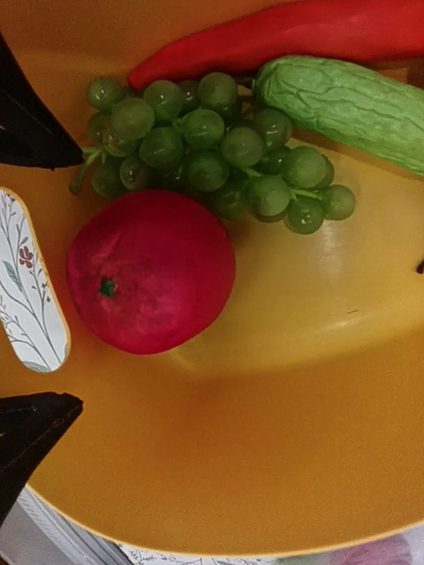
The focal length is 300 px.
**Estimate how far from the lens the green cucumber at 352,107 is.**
Around 103 mm.

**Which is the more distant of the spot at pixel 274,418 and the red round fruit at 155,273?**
The spot at pixel 274,418.

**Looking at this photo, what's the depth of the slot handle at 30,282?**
Around 193 mm.

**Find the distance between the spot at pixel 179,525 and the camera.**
Around 83 mm.

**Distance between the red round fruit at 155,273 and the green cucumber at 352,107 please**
Around 105 mm.

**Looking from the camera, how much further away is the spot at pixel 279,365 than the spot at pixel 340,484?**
Around 82 mm.

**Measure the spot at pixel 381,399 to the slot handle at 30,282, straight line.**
Around 231 mm.

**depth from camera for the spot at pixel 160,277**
Around 103 mm.

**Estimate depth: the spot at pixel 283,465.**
Around 99 mm.

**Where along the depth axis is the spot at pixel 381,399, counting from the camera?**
Around 114 mm.

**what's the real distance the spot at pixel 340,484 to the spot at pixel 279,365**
Around 85 mm.

